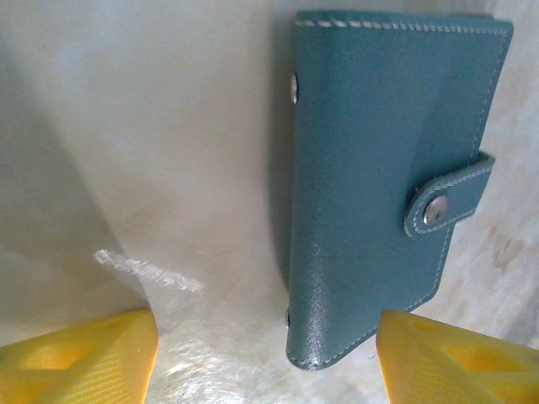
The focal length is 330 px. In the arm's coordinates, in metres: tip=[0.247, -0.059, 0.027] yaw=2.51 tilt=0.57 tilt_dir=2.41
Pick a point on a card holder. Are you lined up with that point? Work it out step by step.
Card holder: at (379, 168)
Where the gripper would land: (239, 291)
Error right in the image: about 0.034 m
Error up in the image: about 0.042 m
Image right, in the arm's axes = (cos(yaw), sin(yaw)) = (cos(2.51), sin(2.51)) = (-0.807, 0.590)
Image up, in the arm's axes = (-sin(yaw), cos(yaw)) = (-0.590, -0.807)
Move = error right * image right + error up * image up = 0.034 * (-0.807, 0.590) + 0.042 * (-0.590, -0.807) = (-0.052, -0.014) m
New position = tip + move = (0.247, -0.059) + (-0.052, -0.014) = (0.195, -0.073) m
Length of the move = sqrt((-0.052)^2 + (-0.014)^2) = 0.054 m
Lined up (within 0.02 m)? 0.054 >= 0.02, so no
